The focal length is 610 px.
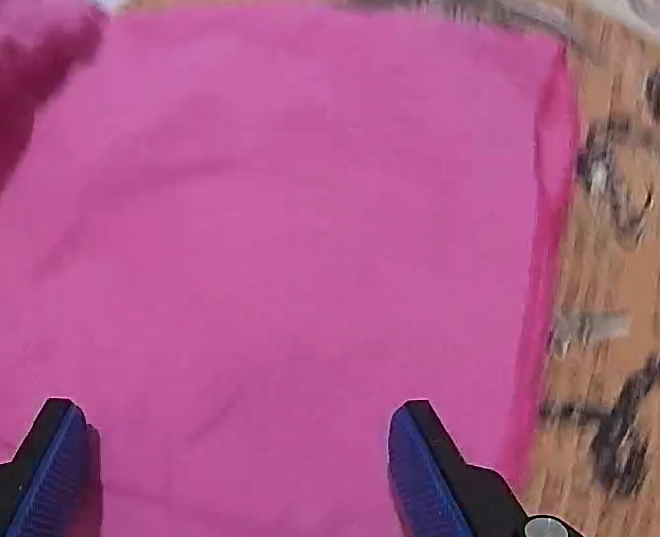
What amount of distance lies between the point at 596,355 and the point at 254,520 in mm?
132

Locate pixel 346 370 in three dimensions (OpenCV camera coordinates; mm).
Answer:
(4, 23, 138)

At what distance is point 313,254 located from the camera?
15.6cm

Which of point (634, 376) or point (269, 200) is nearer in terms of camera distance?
point (269, 200)

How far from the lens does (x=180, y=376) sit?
5.20 inches

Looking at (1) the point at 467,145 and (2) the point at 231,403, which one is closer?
(2) the point at 231,403

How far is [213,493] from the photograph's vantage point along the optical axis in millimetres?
118

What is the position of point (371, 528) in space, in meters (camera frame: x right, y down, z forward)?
(0.010, 0.052, 0.115)

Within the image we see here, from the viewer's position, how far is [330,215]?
16.3 centimetres

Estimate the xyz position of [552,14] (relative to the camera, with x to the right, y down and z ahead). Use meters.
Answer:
(0.116, -0.126, 0.275)

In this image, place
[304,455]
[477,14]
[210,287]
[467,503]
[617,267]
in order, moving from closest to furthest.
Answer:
[467,503] < [304,455] < [210,287] < [617,267] < [477,14]

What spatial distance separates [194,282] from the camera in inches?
5.77

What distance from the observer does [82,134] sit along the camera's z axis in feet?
0.56

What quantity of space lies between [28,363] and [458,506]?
3.96 inches

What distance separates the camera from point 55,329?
0.13 metres

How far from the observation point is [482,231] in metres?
0.17

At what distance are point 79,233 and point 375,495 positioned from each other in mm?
100

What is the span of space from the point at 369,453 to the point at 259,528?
2.8 centimetres

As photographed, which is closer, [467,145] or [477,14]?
[467,145]

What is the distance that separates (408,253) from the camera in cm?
16.0

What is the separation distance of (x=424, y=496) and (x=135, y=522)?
0.06 meters

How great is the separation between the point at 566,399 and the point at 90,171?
160 millimetres

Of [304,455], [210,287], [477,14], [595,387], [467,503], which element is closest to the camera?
[467,503]
